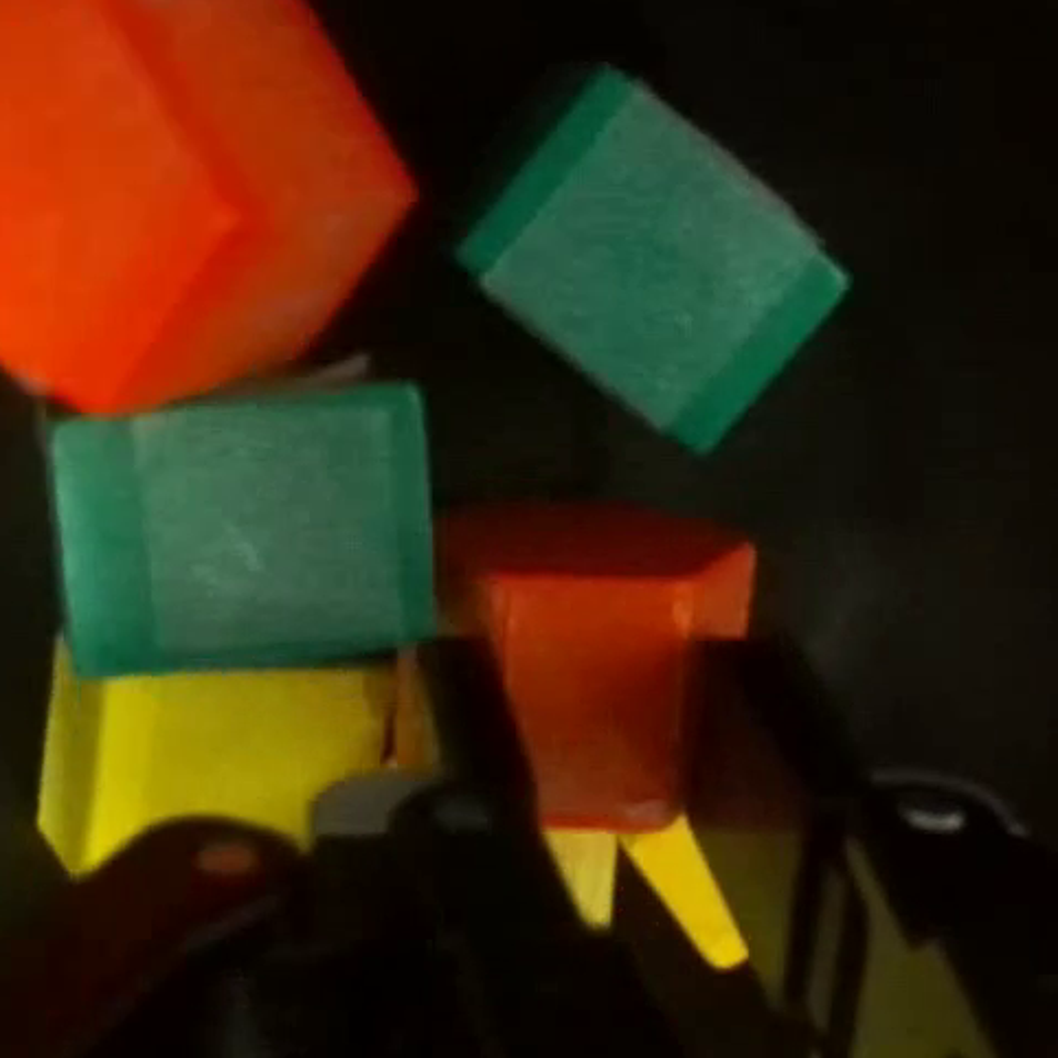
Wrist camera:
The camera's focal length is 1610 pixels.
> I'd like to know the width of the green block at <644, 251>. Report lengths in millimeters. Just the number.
37
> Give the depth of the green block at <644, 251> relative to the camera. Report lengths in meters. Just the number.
0.174
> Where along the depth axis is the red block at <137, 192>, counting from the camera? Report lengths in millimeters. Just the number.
130
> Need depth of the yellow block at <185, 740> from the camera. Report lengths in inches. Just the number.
6.7
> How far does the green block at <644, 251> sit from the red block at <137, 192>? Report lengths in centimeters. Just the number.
6.7
